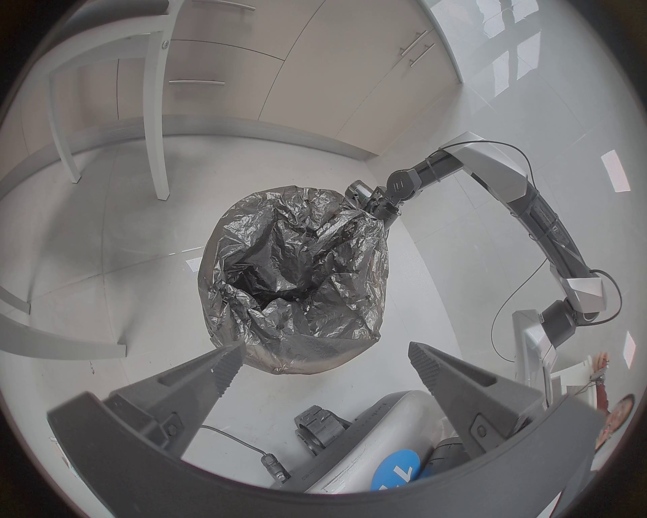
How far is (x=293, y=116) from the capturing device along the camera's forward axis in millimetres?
530

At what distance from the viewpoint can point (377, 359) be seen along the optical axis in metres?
0.502

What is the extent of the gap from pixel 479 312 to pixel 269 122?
4.454 ft

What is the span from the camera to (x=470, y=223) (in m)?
0.713

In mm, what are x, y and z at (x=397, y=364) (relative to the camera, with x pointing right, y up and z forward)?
(264, -373, 536)

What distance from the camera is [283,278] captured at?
217 mm

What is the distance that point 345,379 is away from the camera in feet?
1.365

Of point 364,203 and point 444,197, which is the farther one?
point 444,197

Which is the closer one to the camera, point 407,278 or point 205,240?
point 205,240

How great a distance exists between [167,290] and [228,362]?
0.346m

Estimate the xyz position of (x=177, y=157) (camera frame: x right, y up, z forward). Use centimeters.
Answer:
(-45.1, 31.5, 39.0)

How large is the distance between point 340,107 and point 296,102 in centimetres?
19.3

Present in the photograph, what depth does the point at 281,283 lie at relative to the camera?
0.217 m

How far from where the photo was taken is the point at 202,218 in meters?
0.382

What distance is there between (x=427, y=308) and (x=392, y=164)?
85.7cm

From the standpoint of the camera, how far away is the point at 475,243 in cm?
71.7

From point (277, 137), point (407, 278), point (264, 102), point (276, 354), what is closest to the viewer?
point (276, 354)

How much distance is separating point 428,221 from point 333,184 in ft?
1.906

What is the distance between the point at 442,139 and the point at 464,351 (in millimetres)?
1257

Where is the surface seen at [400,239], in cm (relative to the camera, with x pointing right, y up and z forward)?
(41.5, 10.5, 89.1)

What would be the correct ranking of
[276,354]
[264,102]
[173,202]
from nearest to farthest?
1. [276,354]
2. [173,202]
3. [264,102]

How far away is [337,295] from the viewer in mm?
242

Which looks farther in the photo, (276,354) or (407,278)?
(407,278)
